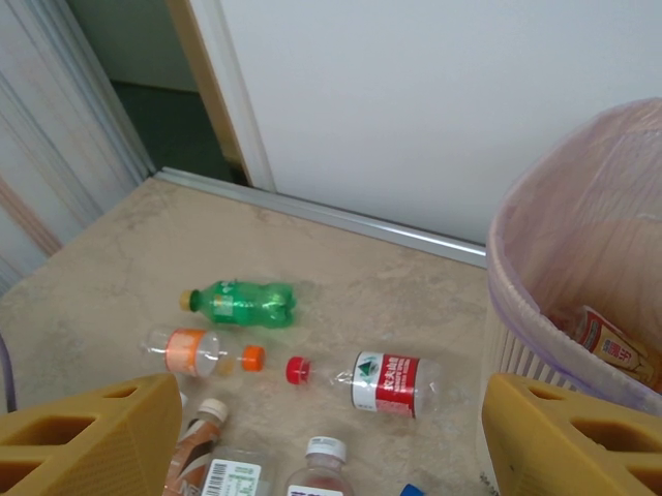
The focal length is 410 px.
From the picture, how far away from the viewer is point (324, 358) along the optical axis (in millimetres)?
519

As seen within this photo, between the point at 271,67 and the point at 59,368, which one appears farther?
the point at 271,67

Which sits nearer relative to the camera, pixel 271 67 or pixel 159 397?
pixel 159 397

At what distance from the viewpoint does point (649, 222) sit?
33.2cm

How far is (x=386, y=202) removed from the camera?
73.4 cm

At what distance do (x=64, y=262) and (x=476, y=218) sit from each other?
2.363 ft

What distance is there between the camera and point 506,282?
196 mm

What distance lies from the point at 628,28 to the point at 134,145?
85.9 centimetres

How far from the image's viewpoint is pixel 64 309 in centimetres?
64.6

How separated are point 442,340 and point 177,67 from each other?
296.5cm

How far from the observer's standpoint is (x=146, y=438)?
79 mm

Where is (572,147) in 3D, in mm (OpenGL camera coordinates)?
(165, 66, -273)

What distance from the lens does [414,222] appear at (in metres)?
0.735

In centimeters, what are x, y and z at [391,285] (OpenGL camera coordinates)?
(9.0, -5.8, -58.3)

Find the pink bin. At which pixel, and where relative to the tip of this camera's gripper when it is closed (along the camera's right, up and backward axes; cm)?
(517, 243), offset (12.5, 3.5, -17.6)

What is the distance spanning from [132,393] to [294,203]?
0.680 metres

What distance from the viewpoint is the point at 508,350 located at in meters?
0.224

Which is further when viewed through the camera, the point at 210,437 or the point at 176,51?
the point at 176,51
